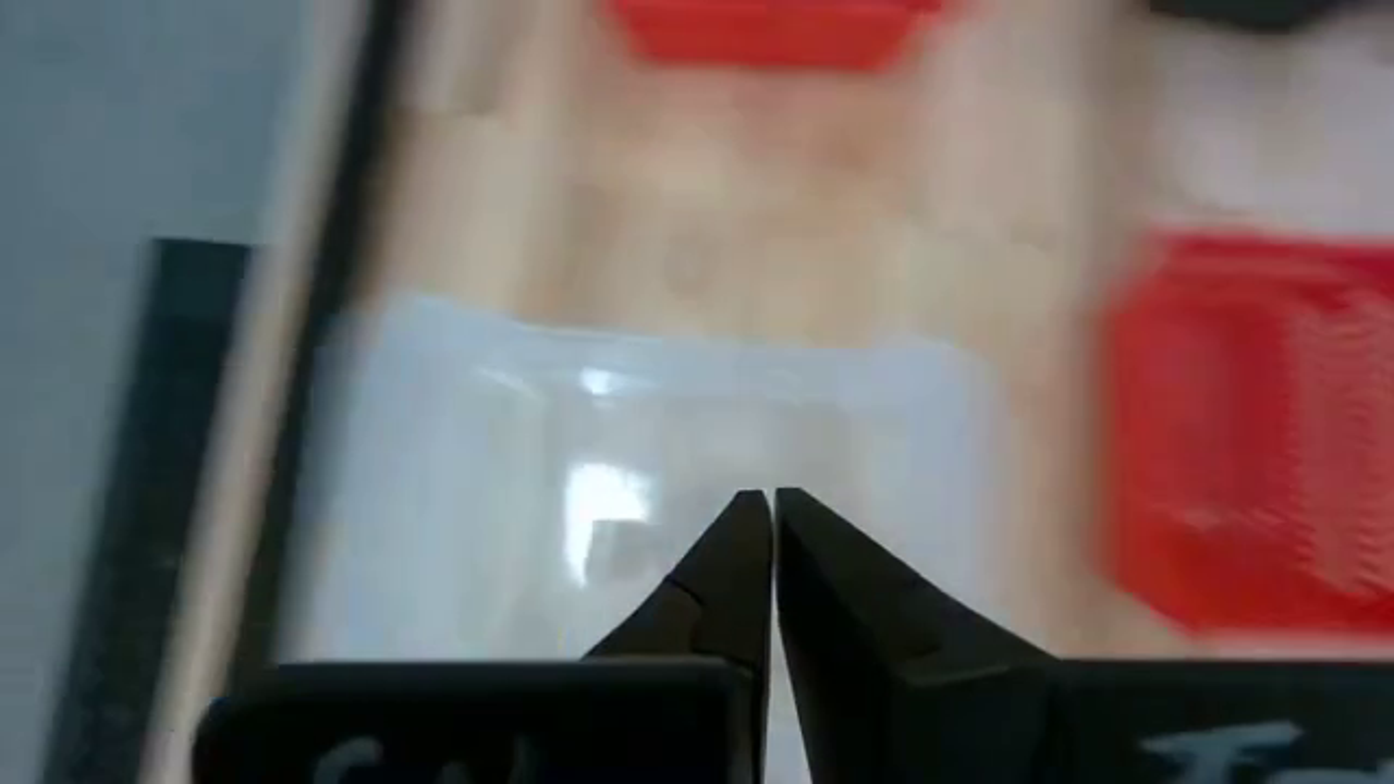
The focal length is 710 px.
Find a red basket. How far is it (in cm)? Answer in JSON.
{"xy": [1251, 334], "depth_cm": 32.0}
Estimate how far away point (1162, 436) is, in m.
0.32
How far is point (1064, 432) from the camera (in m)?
0.32
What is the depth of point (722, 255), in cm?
32.4
